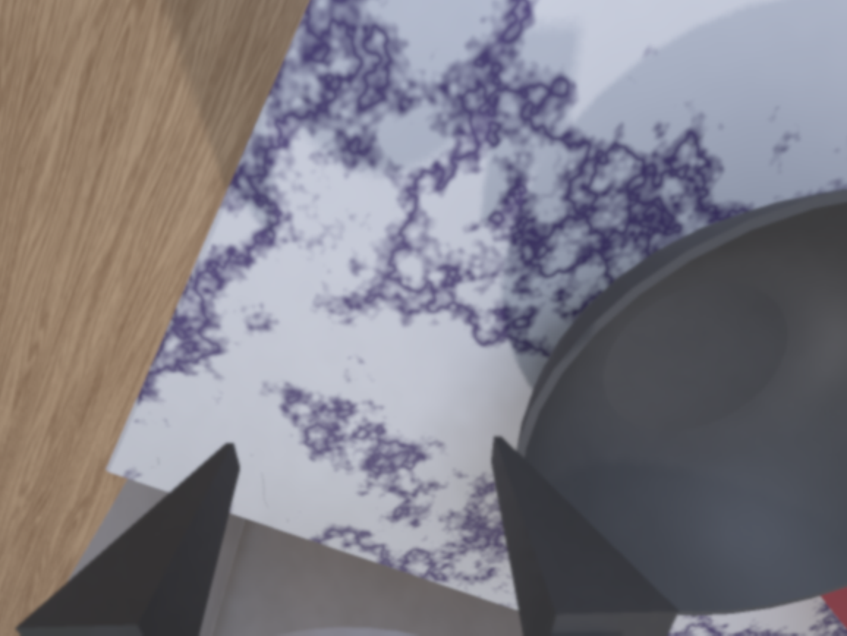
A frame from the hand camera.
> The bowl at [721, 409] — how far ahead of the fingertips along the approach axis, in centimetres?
About 6.1 cm
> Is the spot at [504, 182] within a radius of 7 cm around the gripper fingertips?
No
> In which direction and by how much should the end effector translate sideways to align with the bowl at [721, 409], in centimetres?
Right by 15.6 cm
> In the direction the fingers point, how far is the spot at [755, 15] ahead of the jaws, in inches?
About 2.8 in
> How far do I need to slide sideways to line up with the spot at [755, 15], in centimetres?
Right by 12.1 cm
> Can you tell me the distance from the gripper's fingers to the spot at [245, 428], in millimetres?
About 100 mm
